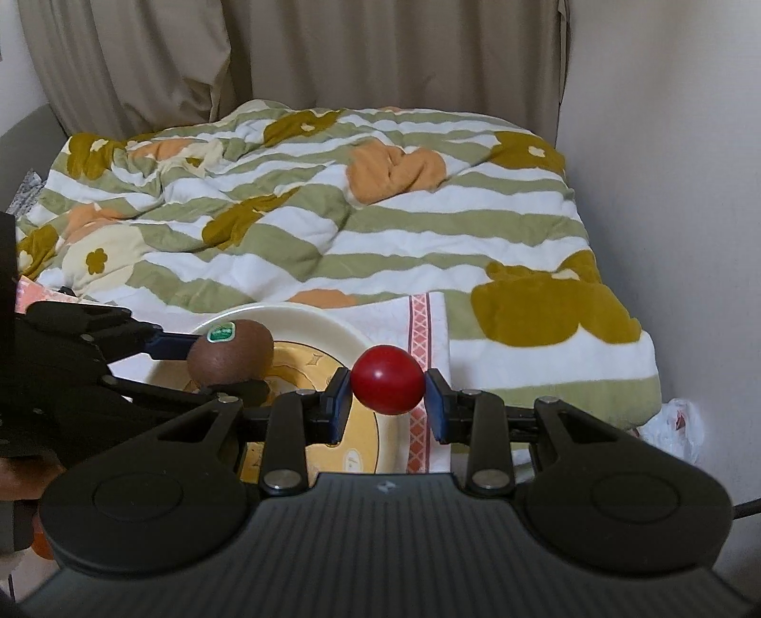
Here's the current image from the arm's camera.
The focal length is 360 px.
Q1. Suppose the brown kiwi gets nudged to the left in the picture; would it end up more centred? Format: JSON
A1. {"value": "no"}

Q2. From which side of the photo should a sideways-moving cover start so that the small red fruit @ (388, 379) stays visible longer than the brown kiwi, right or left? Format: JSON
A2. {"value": "left"}

